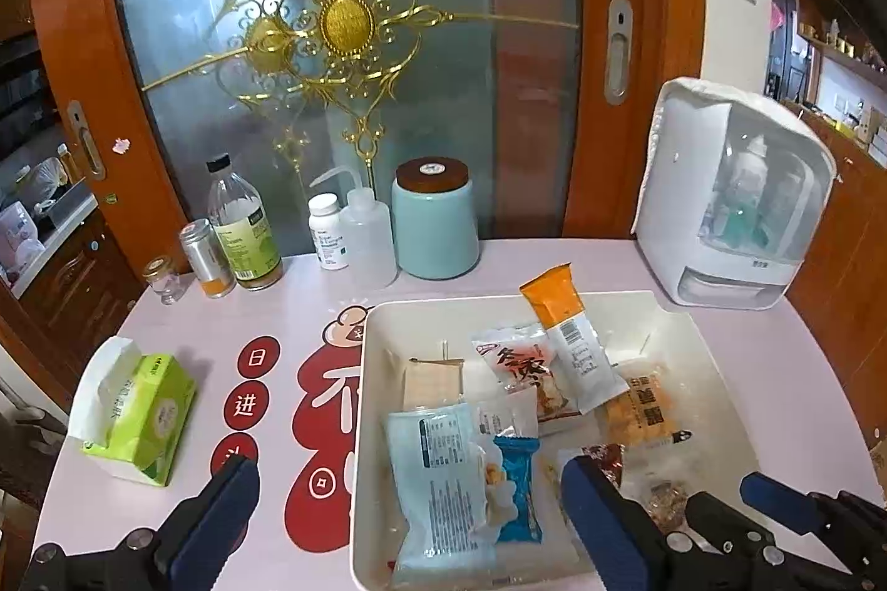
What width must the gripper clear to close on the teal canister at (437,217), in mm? Approximately 99 millimetres
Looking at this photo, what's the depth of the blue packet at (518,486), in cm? Approximately 23.3 centimetres
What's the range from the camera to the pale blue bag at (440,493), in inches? Approximately 10.2 inches
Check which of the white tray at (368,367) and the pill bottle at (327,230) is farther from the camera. The pill bottle
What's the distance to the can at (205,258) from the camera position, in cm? Approximately 47.0 centimetres
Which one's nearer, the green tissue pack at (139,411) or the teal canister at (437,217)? The green tissue pack
